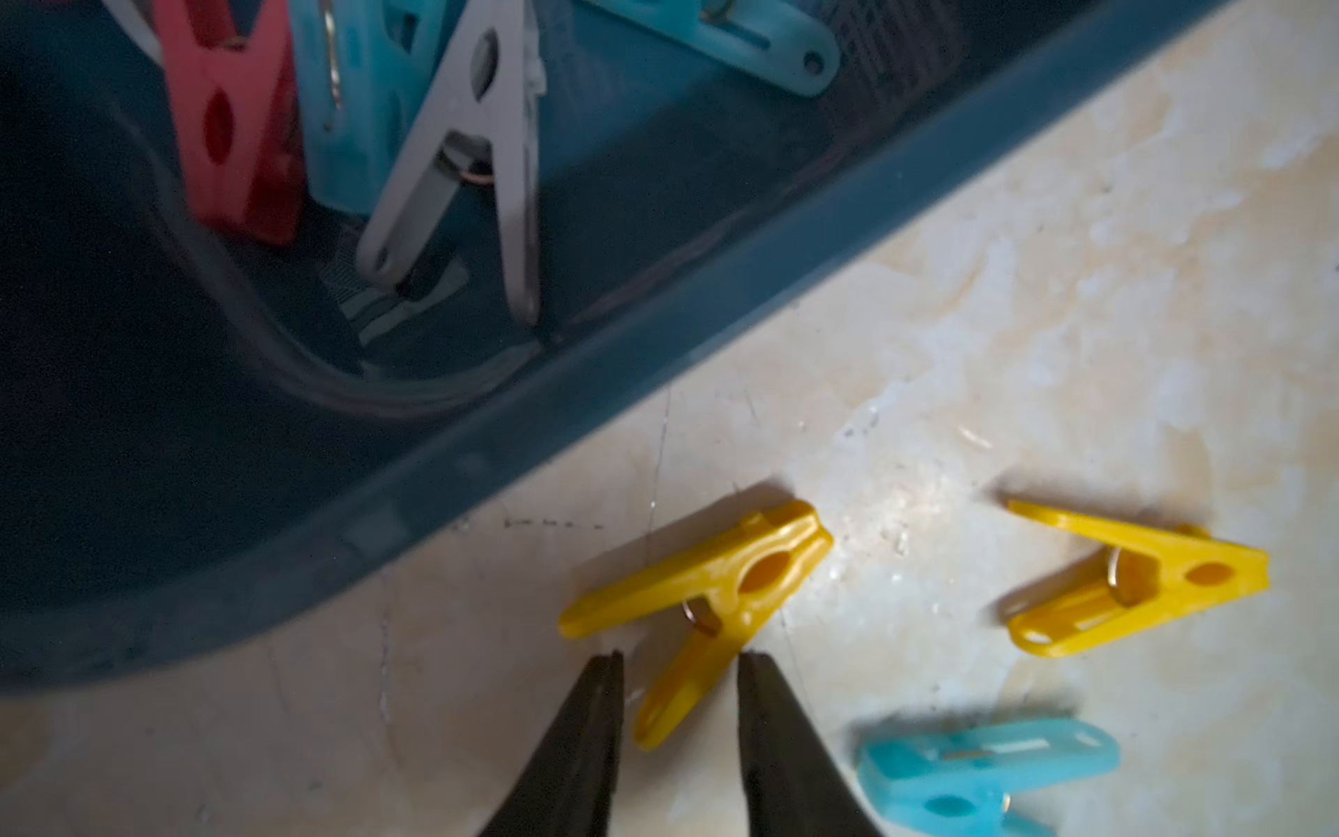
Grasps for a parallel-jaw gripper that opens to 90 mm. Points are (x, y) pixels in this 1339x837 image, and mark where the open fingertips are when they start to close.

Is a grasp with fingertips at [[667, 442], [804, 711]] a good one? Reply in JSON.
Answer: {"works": true}

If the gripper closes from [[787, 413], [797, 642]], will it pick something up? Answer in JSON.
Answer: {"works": false, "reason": "slips"}

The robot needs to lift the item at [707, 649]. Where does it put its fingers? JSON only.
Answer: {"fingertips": [[642, 502], [766, 683]]}

